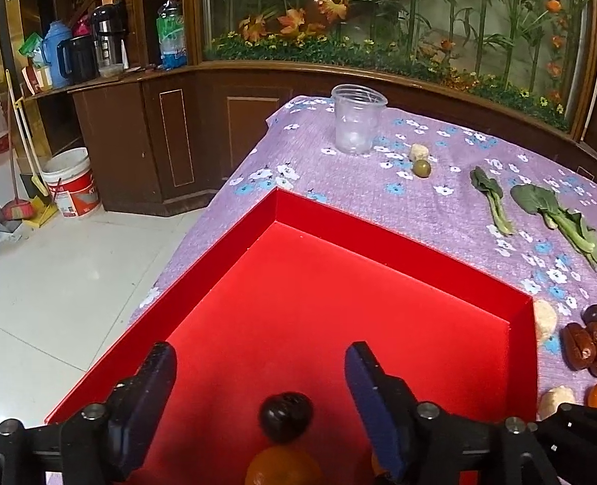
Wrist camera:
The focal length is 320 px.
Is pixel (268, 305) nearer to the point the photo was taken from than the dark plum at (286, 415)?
no

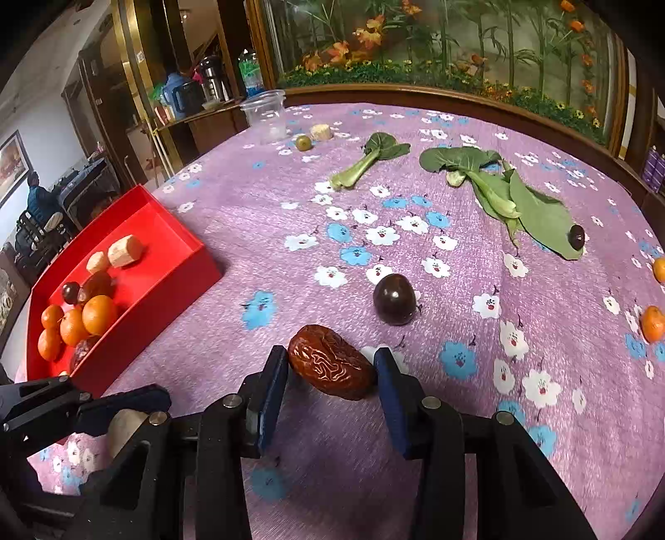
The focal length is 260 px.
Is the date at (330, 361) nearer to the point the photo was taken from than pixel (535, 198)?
yes

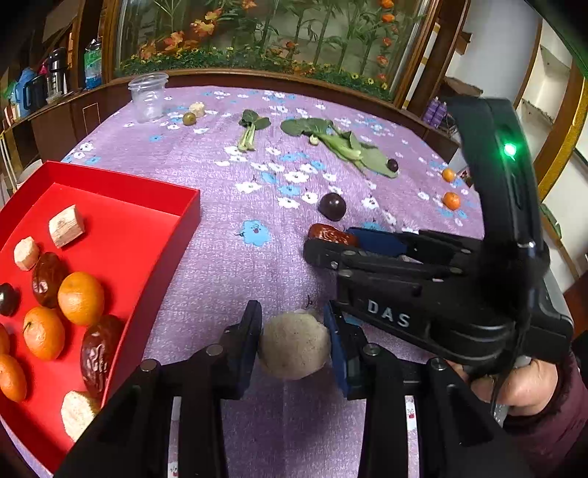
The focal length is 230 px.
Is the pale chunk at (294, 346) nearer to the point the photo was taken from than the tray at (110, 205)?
yes

